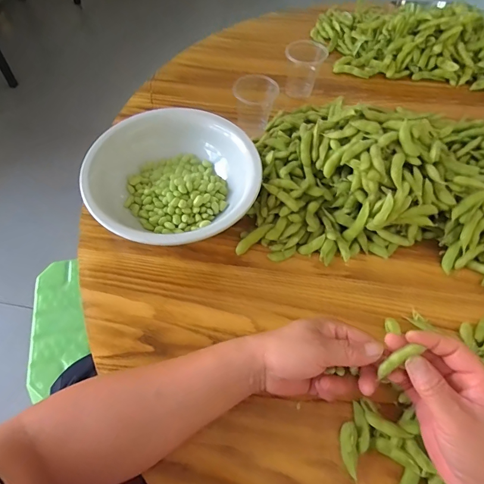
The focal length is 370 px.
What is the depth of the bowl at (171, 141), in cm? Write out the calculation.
Endpoints: (78, 179), (261, 179)
Physical size ≈ 23.8 cm
Size in the image = 261 − 78 = 183 px
Distance = focal length × physical size / size in the image = 370 × 23.8 / 183 = 48.1 cm
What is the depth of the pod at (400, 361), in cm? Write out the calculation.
Endpoints: (377, 379), (424, 346)
Physical size ≈ 4.9 cm
Size in the image = √((424 − 377)² + (379 − 346)²) = 57 px
Distance = focal length × physical size / size in the image = 370 × 4.9 / 57 = 31.8 cm
